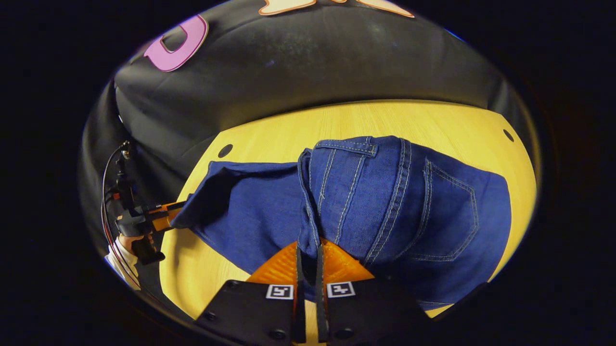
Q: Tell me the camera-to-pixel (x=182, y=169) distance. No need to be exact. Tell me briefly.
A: The depth of pixel (x=182, y=169) is 75 centimetres.
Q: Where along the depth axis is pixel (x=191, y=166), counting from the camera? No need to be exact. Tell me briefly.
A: Pixel (x=191, y=166) sits 76 centimetres from the camera.
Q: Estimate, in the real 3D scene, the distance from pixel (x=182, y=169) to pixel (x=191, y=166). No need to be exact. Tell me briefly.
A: Measured in 3D, the distance from pixel (x=182, y=169) to pixel (x=191, y=166) is 8 centimetres.
